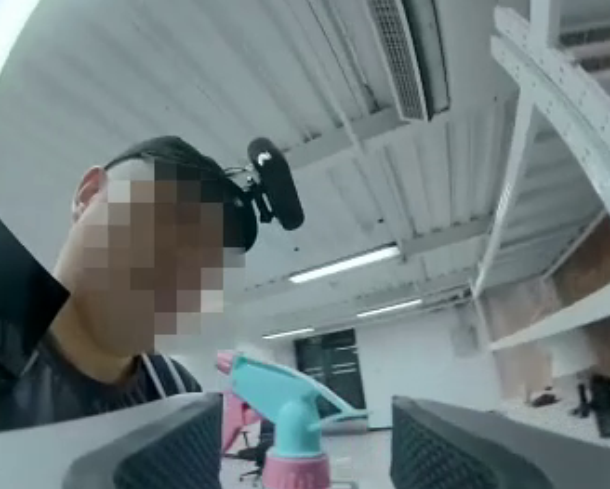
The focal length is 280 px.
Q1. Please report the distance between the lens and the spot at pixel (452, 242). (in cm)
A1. 331.9

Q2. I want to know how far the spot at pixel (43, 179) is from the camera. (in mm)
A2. 1755

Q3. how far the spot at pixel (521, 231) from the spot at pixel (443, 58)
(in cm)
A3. 88.9

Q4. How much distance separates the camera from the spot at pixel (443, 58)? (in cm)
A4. 115.0

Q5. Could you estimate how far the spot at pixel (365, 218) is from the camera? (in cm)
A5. 297.6

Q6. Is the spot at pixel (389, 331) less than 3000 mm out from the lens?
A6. No

